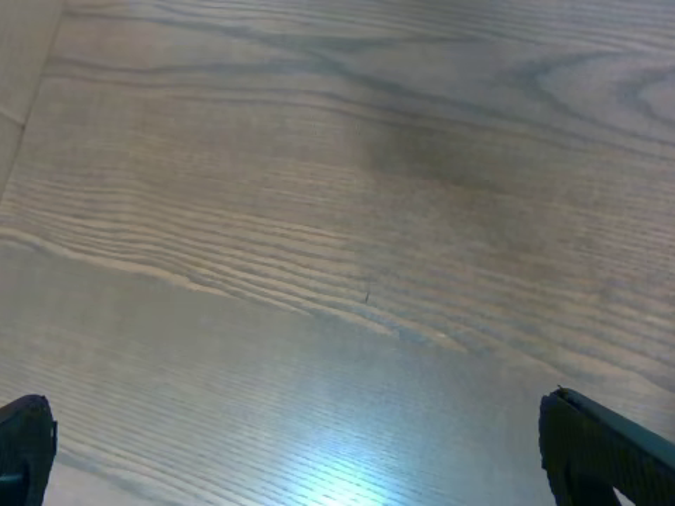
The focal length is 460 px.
Looking through the camera, the point at x=629, y=94 is about 41.2cm away.
The camera is separated from the point at x=155, y=137 by 47.5cm.
The point at x=155, y=137 lies at a distance from the point at x=287, y=271 of about 20.9cm.
